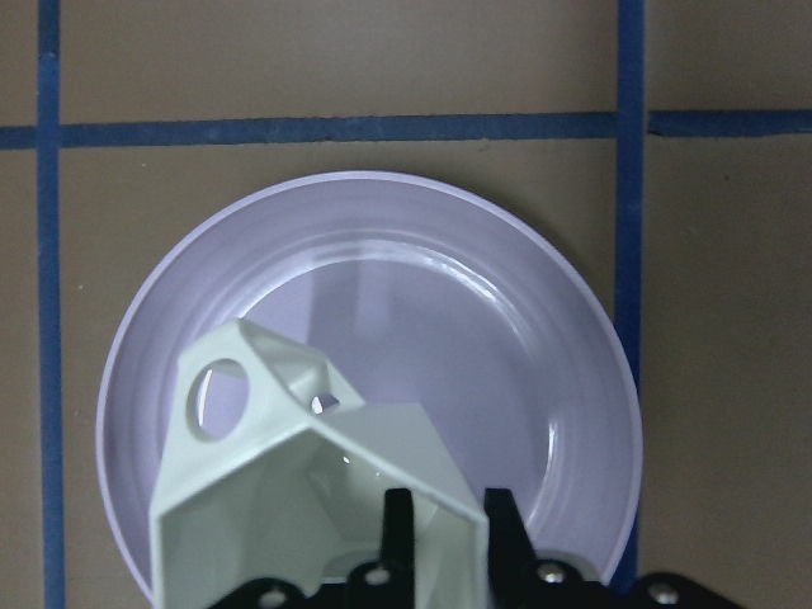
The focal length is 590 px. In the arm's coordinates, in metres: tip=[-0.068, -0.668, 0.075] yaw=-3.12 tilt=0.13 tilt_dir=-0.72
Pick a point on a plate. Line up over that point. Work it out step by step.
Plate: at (435, 298)
Spot straight below the gripper: (454, 517)
Gap right in the image ≈ -0.008 m
Gap up in the image ≈ 0.060 m
Image right, in the arm's axes = (cos(yaw), sin(yaw)) = (cos(-3.12), sin(-3.12)) = (-1.000, -0.022)
Image up, in the arm's axes = (-sin(yaw), cos(yaw)) = (0.022, -1.000)
Move = gap right * image right + gap up * image up = -0.008 * (-1.000, -0.022) + 0.060 * (0.022, -1.000) = (0.009, -0.060) m
Target = tip + move = (-0.068, -0.668) + (0.009, -0.060) = (-0.059, -0.728) m
Distance to move = sqrt(0.009^2 + (-0.060)^2) = 0.061 m
Lined up before the move (within 0.02 m)? 0.061 >= 0.02, so no
